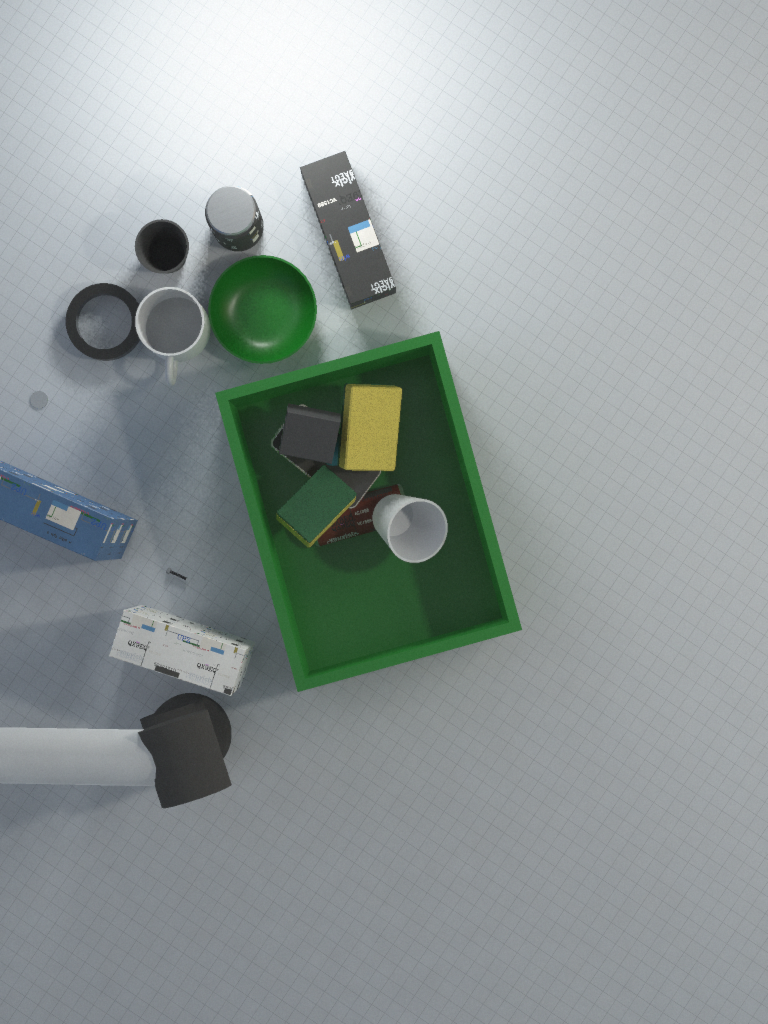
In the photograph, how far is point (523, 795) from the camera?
298.3cm

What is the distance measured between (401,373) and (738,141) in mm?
560

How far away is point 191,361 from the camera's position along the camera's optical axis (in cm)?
299.0

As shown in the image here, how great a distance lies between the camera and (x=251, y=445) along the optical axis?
2.986 meters

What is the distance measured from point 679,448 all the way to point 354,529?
1.507ft

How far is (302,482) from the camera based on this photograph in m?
2.985

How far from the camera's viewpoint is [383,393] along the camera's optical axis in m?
2.847

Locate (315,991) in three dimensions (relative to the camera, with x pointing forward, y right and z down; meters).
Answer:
(2.980, -0.093, 0.653)

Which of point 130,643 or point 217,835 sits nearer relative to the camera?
point 130,643

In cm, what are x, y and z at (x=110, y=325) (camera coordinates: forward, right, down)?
(299.1, -37.4, -25.5)

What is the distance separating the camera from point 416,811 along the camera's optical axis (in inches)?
117.44

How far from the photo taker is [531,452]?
9.806ft

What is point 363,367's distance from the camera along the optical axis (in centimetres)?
289.5

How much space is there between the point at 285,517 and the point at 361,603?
199 millimetres

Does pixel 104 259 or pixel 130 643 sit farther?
pixel 104 259

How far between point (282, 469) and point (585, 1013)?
2.782 feet
